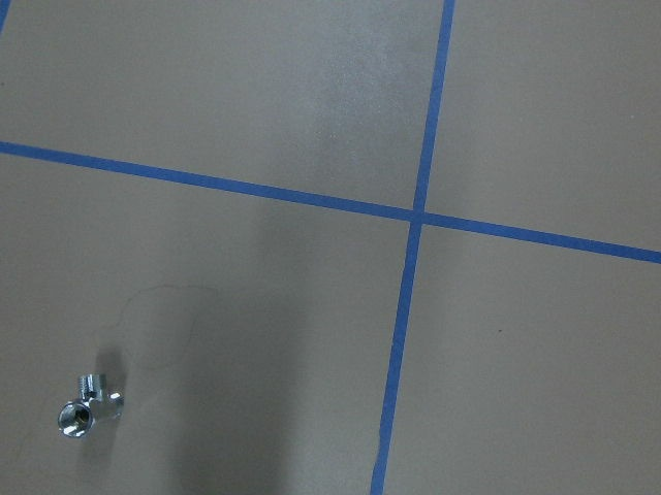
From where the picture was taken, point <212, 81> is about 16.7 inches away.
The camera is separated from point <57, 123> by 16.4 inches.
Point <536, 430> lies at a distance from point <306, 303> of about 8.4 inches.
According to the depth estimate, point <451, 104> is 16.7 inches from the camera.
